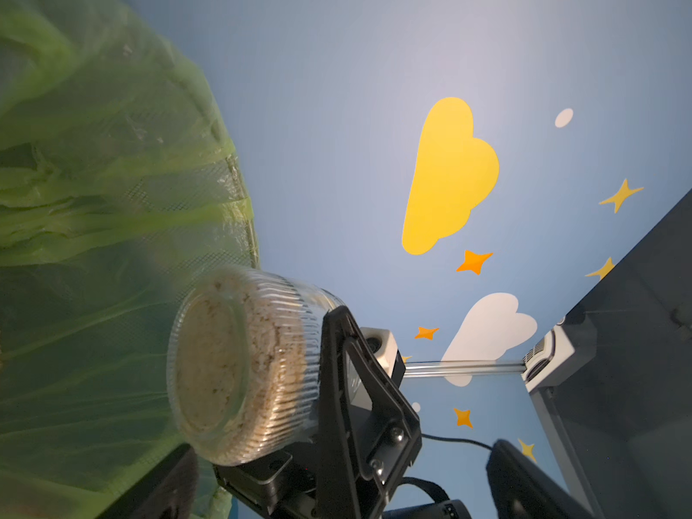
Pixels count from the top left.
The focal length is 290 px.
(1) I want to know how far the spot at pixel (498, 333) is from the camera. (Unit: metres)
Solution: 0.752
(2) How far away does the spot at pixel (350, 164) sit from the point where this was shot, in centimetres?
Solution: 41.9
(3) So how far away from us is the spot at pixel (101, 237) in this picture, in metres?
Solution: 0.227
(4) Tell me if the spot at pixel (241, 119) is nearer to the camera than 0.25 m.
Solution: No
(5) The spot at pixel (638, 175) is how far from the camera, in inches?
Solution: 17.5
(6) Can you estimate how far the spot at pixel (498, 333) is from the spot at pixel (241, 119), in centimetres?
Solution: 73.5
